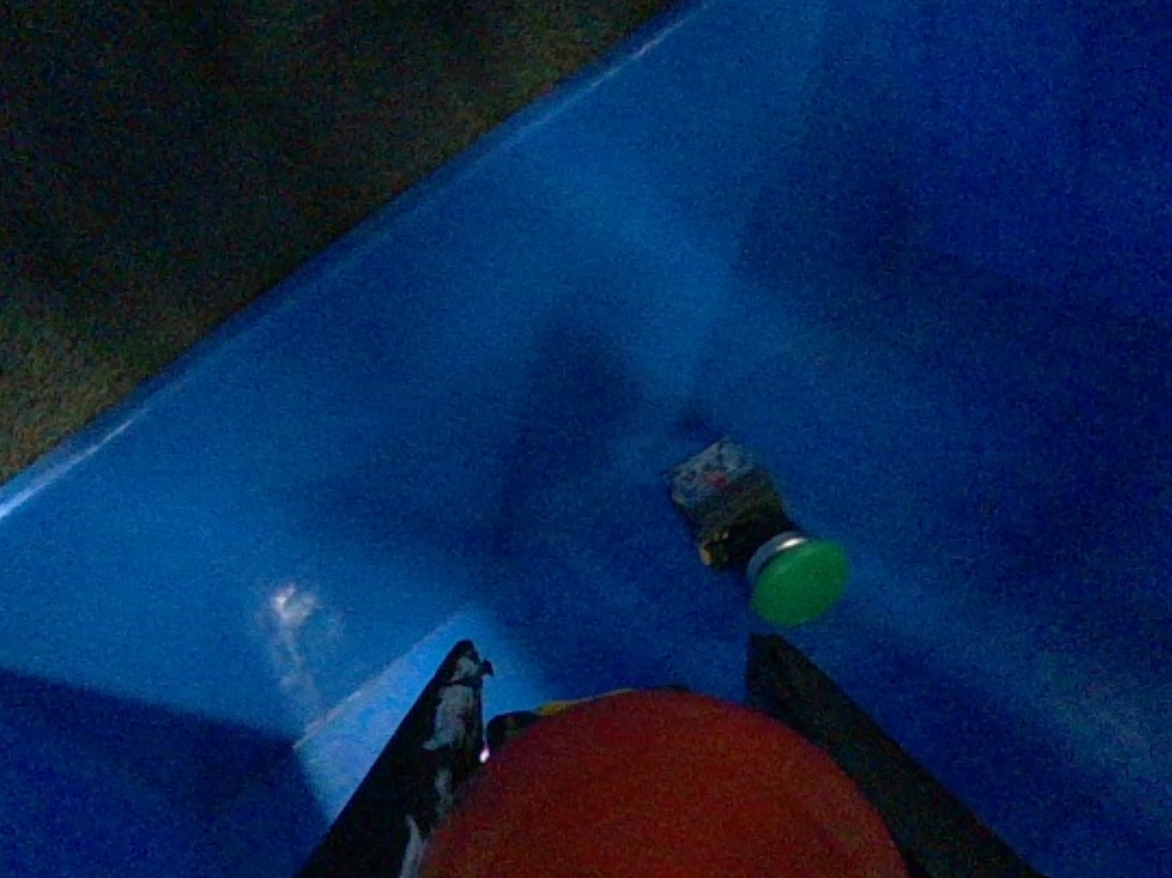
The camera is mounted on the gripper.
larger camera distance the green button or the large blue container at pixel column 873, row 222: the large blue container
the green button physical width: 4 cm
